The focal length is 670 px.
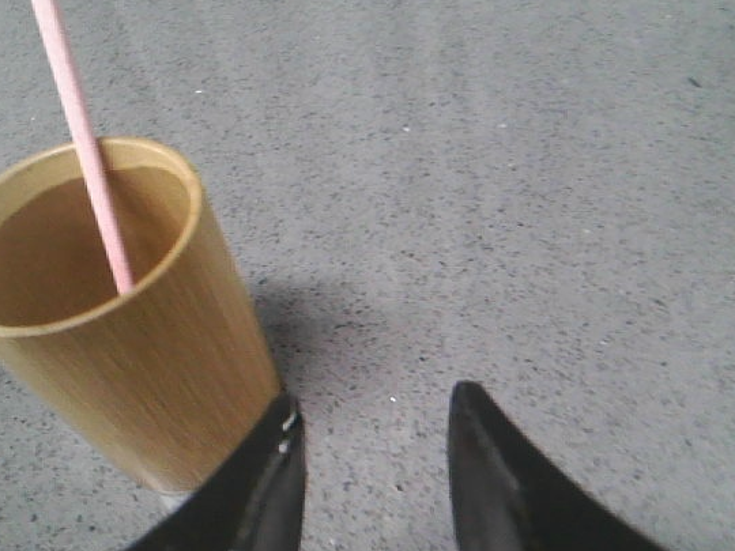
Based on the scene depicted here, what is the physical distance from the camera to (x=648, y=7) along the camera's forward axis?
46.6 cm

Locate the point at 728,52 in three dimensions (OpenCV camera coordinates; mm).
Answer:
(232, -144, 429)

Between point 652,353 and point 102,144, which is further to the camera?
point 652,353

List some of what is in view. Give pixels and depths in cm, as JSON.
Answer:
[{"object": "chopstick", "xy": [74, 110], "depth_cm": 22.4}]

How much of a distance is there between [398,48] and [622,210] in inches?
7.88

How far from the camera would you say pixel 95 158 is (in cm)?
22.9

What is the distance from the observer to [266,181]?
397mm

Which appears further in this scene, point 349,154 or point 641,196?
point 349,154

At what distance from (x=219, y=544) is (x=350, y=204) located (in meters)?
0.32

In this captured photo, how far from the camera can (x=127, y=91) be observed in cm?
46.2

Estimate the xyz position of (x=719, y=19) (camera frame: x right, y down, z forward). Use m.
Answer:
(0.237, -0.173, 0.450)

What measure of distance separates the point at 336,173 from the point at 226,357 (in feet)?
0.61

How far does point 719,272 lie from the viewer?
1.079 ft

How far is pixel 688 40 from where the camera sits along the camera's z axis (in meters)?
0.44

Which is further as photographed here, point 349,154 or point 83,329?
point 349,154

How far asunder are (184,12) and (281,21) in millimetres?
80

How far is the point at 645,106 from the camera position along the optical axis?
1.330 feet

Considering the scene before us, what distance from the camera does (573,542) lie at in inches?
2.71
